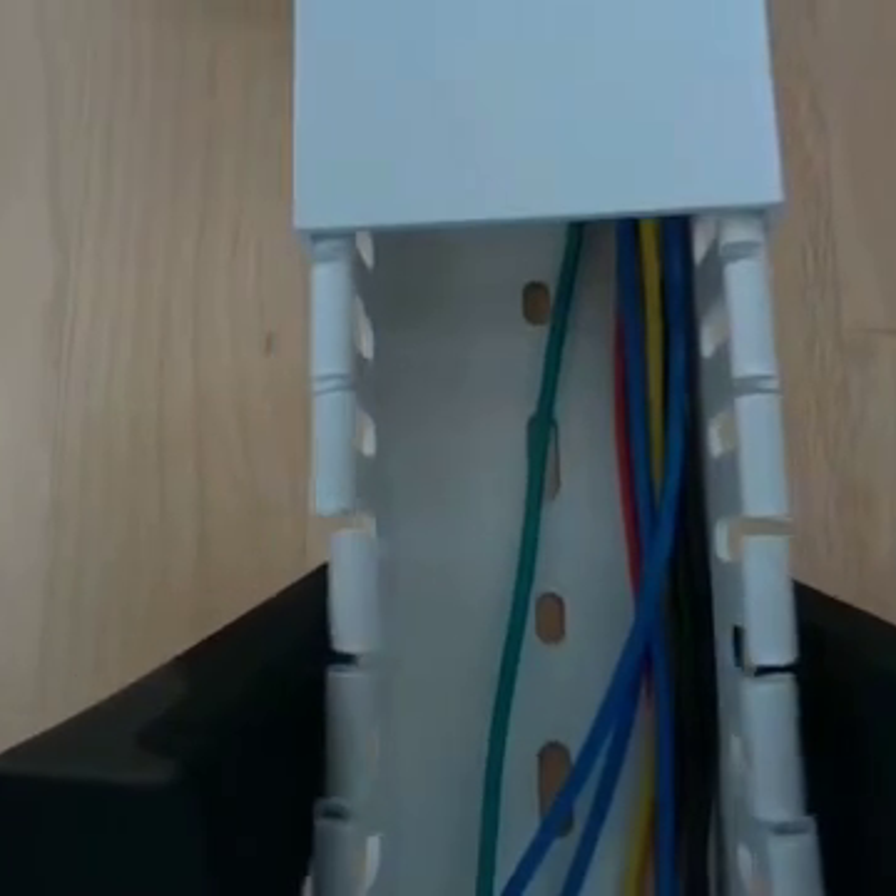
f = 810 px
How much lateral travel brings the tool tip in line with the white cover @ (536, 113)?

It comes to 0.004 m left.

